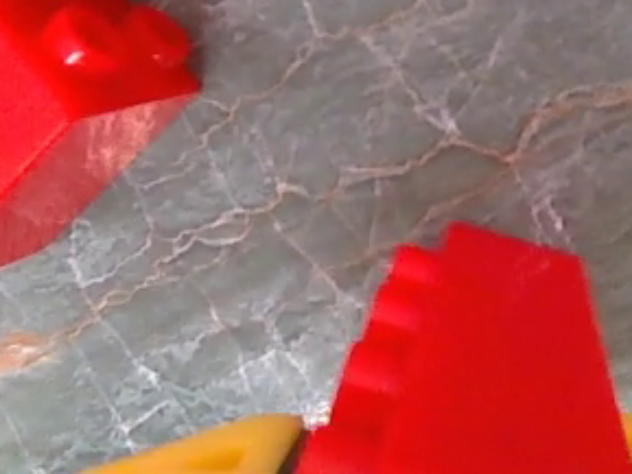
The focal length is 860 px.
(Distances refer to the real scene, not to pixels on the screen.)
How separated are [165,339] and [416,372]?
7.3 centimetres

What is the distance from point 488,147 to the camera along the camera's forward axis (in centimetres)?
11.4

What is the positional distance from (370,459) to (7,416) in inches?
3.95

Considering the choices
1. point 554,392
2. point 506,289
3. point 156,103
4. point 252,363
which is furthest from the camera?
point 252,363

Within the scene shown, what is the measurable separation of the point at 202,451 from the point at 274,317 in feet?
0.157

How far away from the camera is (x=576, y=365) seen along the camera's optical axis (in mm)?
78

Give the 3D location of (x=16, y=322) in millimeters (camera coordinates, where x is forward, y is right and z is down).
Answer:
(147, -48, 13)

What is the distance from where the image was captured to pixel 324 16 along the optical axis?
0.116 metres

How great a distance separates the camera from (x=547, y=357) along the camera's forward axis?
0.079 metres

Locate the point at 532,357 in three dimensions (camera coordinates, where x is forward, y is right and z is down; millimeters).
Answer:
(79, 20, 11)

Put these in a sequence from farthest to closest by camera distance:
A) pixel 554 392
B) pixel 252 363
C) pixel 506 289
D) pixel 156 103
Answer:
pixel 252 363, pixel 156 103, pixel 506 289, pixel 554 392

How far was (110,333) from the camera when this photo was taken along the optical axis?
14.1cm

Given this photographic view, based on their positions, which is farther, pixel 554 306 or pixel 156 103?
pixel 156 103

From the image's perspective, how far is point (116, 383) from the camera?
14.3cm

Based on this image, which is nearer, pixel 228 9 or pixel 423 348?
pixel 423 348

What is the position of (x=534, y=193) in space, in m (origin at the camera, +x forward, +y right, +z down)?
(0.113, 0.030, -0.006)

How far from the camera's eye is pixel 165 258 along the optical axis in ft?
0.442

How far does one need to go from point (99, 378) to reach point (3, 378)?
1.8 cm

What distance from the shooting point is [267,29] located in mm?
120

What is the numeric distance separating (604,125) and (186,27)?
60 millimetres

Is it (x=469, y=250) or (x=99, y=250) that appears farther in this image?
(x=99, y=250)

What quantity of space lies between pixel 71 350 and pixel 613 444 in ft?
0.326

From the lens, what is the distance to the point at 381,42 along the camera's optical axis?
0.115 metres
